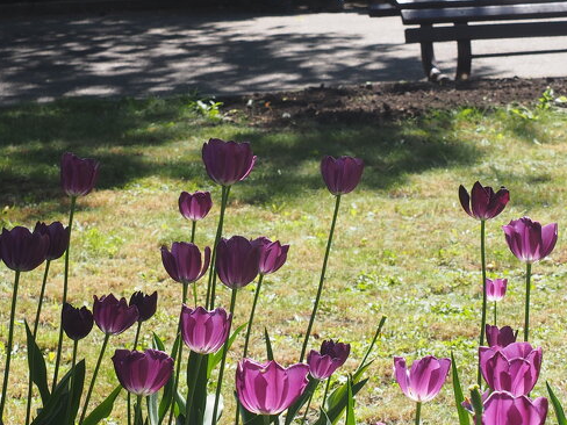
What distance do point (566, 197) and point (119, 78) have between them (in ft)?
14.1

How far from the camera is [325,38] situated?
11268 mm

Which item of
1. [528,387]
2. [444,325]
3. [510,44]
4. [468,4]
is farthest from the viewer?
[510,44]

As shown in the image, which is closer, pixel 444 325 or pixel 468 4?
pixel 444 325

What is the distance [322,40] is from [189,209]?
8838 millimetres

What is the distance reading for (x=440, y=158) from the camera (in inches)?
270

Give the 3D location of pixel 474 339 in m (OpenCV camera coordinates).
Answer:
(0.62, 0.41, 4.45)

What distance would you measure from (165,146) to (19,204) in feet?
4.22

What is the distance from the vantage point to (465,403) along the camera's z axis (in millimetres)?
2468

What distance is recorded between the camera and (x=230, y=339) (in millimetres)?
2459

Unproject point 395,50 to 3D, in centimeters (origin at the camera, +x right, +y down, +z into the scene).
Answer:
(88, -127, 1075)

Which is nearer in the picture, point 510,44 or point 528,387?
point 528,387

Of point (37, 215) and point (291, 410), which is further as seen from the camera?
point (37, 215)

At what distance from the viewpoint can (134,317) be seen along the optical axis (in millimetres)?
2373

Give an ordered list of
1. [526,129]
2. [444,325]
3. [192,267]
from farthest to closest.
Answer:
[526,129]
[444,325]
[192,267]

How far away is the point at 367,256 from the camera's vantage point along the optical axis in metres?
5.34

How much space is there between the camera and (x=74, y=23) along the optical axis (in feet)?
40.8

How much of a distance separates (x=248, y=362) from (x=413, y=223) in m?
3.95

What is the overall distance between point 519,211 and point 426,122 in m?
1.94

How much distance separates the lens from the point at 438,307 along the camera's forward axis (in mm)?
4767

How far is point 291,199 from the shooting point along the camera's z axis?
6162 millimetres

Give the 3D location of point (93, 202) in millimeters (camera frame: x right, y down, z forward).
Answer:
(-845, -44, 6211)

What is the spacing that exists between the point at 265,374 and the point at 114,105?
654cm
